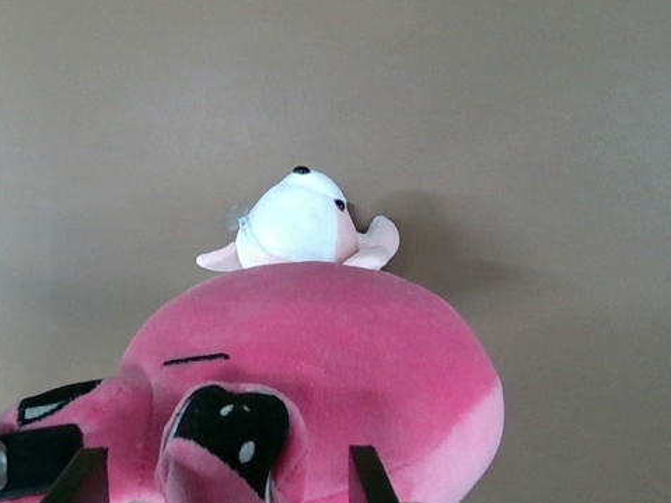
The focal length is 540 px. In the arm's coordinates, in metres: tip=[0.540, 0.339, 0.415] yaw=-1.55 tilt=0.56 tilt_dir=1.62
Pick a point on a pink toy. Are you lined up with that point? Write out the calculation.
Pink toy: pixel (229, 419)
Spot straight below the gripper: (226, 465)
Offset right in the picture: about 0.000 m
Offset up in the picture: about 0.014 m
Picture right, in the arm's axes = (cos(yaw), sin(yaw)) = (cos(-1.55), sin(-1.55)) = (0.021, -1.000)
Picture up, in the arm's axes = (-sin(yaw), cos(yaw)) = (1.000, 0.021)
Move = offset right * picture right + offset up * picture up = 0.000 * (0.021, -1.000) + 0.014 * (1.000, 0.021) = (0.014, 0.000) m
Goal = tip + move = (0.540, 0.339) + (0.014, 0.000) = (0.554, 0.339) m
Distance to move = sqrt(0.014^2 + 0.000^2) = 0.014 m
Lined up (within 0.02 m)? 0.014 < 0.02, so yes
